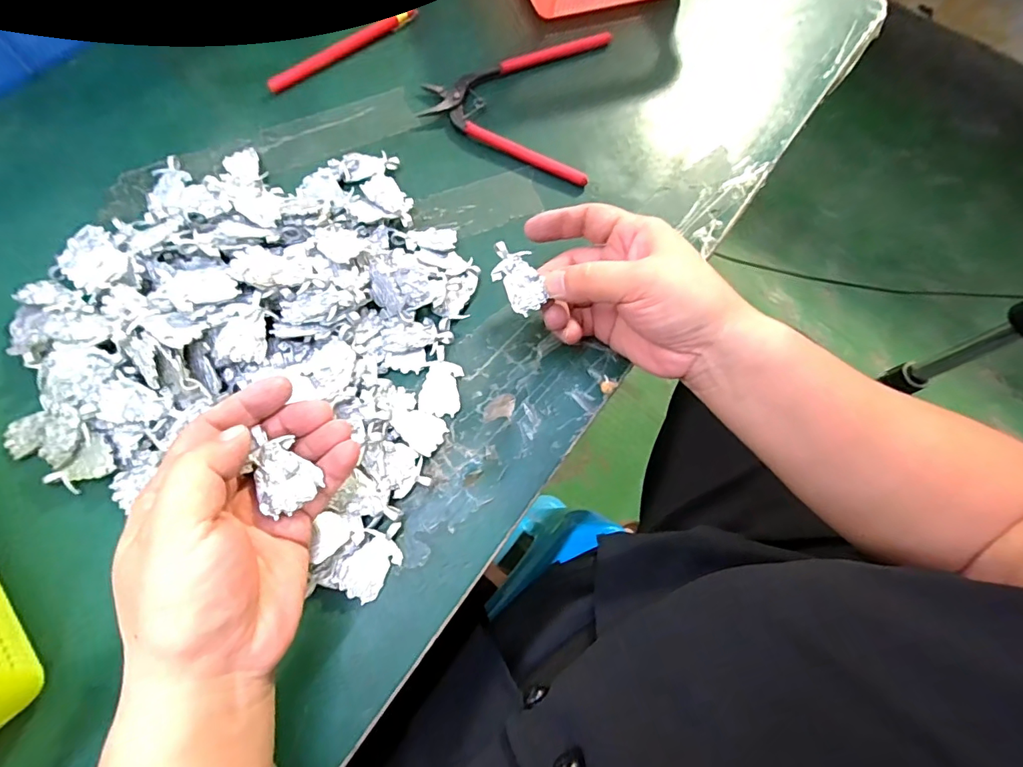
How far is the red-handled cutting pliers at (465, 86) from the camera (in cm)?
39.2
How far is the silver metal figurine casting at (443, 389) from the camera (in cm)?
29.6
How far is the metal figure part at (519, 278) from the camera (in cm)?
27.5
